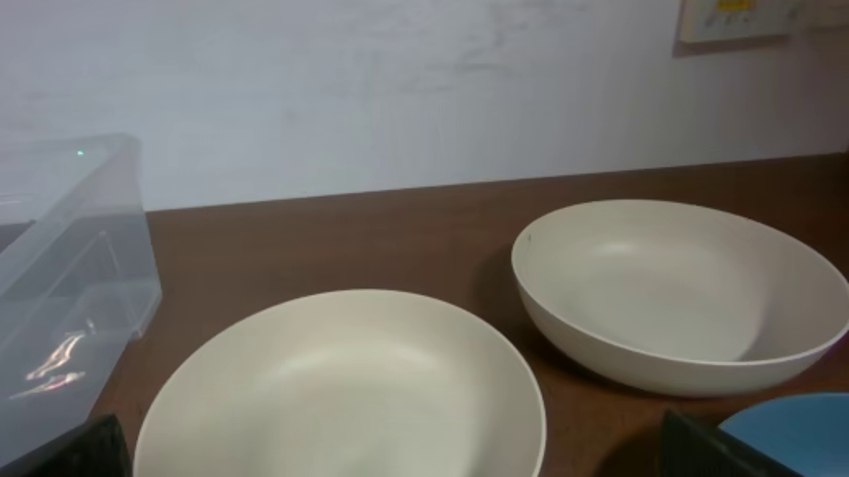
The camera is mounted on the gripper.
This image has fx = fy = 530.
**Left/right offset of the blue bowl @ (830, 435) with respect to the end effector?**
right: 20.9 centimeters

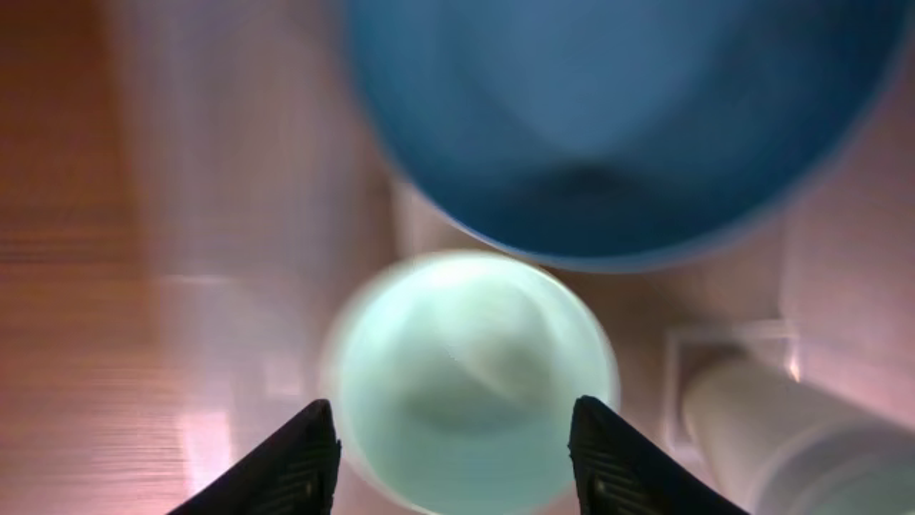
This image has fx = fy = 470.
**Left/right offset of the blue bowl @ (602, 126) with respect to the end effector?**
right: 6.8 centimeters

